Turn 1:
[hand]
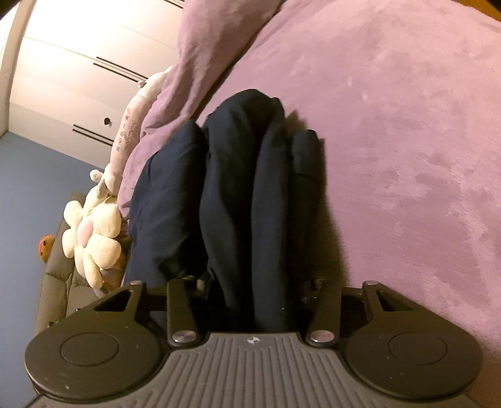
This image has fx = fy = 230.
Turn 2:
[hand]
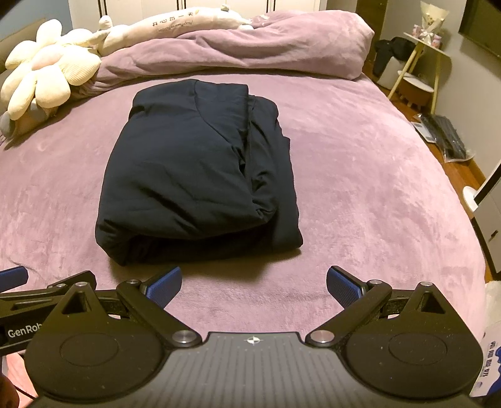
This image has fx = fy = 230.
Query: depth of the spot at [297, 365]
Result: 4.6 cm
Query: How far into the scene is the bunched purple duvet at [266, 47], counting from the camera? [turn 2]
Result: 59.5 cm
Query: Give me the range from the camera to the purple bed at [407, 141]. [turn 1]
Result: 11.5 cm
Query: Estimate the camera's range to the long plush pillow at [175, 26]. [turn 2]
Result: 62.5 cm
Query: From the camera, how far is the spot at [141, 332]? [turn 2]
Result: 5.4 cm
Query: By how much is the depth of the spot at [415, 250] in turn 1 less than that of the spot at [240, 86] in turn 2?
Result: 25.4 cm
